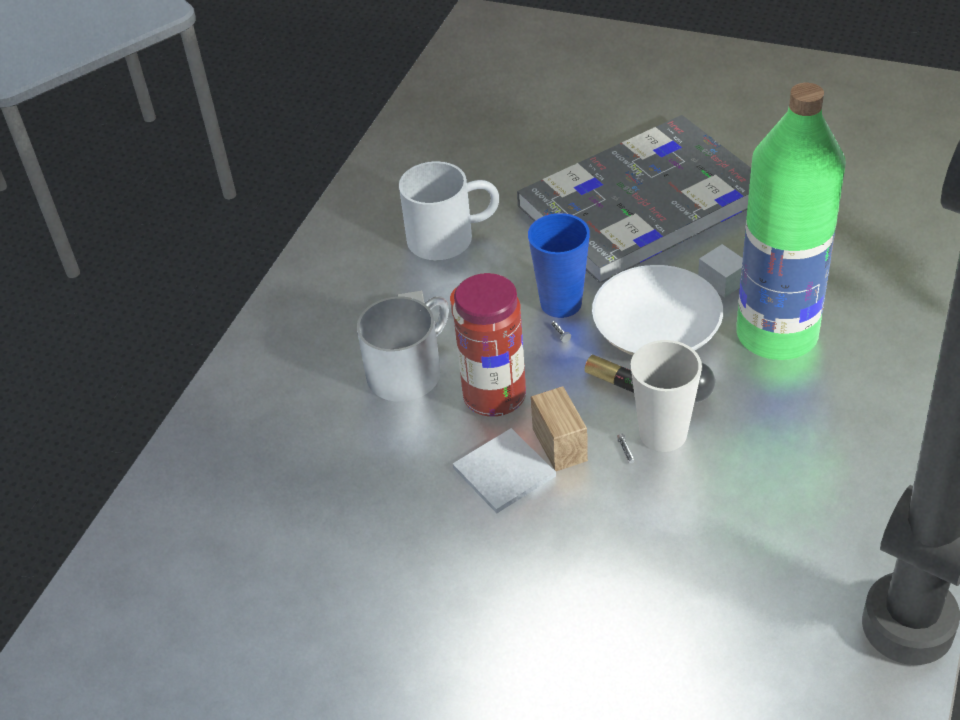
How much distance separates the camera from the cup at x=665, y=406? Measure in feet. about 4.3 feet
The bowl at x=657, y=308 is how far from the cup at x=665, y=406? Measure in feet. about 0.7 feet
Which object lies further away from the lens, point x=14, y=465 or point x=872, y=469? point x=14, y=465
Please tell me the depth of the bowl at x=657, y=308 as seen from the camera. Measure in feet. about 4.9 feet
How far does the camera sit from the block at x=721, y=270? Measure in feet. about 4.9 feet
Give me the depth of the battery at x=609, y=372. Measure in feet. about 4.7 feet
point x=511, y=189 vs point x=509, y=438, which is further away point x=511, y=189
